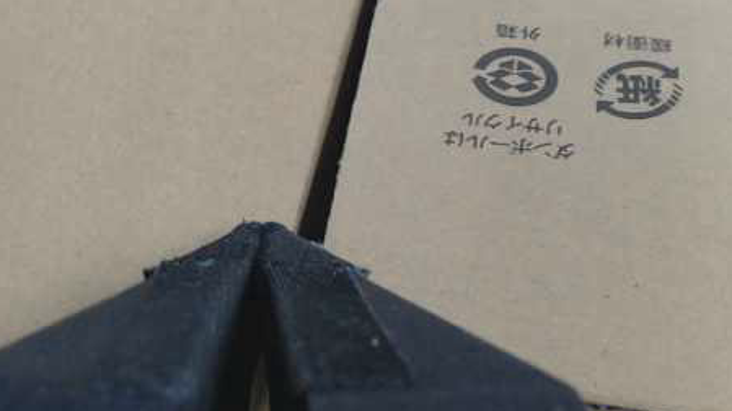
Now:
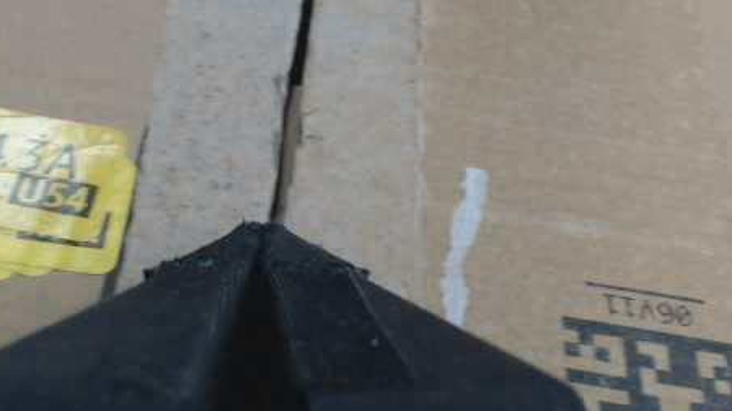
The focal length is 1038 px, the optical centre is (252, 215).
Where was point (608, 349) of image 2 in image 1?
out of view
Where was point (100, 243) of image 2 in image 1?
moved
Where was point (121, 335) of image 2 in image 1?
on the gripper
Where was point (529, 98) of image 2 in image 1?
out of view
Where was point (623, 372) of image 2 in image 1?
out of view
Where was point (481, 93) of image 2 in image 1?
out of view
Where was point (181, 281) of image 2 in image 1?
on the gripper
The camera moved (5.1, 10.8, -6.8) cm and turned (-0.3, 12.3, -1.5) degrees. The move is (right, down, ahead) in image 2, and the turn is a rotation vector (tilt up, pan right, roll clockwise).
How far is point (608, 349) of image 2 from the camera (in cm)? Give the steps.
Same point in image 1: out of view, so can't triangulate
Depth ≈ 18.5 cm
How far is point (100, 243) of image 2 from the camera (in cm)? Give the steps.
Same point in image 1: it moved, so can't triangulate
Depth ≈ 18.5 cm
